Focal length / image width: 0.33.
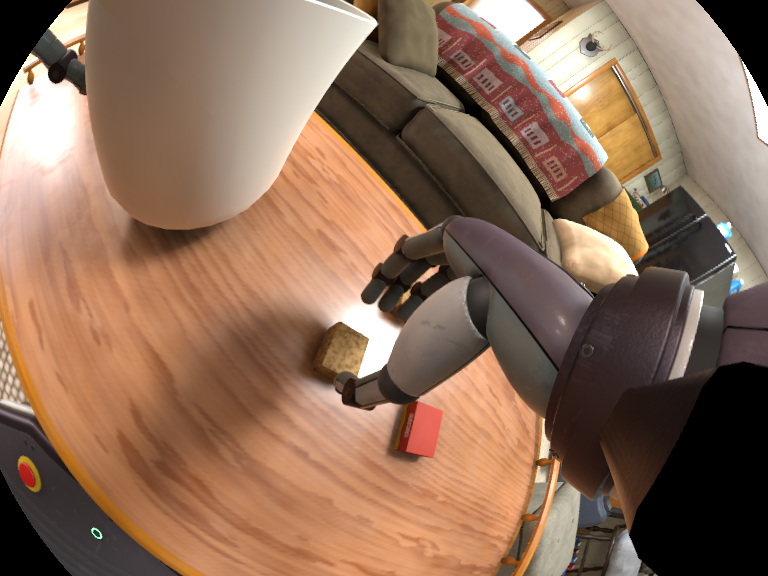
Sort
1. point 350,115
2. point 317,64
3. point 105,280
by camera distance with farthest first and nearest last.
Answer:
point 350,115
point 105,280
point 317,64

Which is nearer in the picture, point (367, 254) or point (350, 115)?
point (367, 254)

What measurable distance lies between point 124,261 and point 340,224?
0.24 meters

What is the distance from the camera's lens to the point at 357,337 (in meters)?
0.22

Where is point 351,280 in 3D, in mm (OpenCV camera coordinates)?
(-36, -8, 279)

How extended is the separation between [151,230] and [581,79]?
3155 mm

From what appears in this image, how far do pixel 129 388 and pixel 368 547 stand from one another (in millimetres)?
254

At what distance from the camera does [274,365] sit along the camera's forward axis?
0.641 ft

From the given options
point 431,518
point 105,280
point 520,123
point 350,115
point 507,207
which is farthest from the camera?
point 520,123

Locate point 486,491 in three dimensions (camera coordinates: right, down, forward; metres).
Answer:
(0.147, 0.292, 0.265)

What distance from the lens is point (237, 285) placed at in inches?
7.93

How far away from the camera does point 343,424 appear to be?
20.8 cm

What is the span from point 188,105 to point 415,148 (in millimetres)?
632

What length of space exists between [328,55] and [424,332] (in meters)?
0.14

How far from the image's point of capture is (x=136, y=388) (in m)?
0.12

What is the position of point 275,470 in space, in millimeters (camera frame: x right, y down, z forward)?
(-87, 147, 156)

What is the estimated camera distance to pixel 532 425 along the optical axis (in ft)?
1.27

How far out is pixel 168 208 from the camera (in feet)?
0.39

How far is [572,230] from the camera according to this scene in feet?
2.32

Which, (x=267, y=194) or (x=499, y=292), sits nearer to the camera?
(x=499, y=292)

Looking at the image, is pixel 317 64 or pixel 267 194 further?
pixel 267 194

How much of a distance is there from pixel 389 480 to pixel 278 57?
32.5 centimetres

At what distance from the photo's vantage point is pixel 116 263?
13.3 centimetres
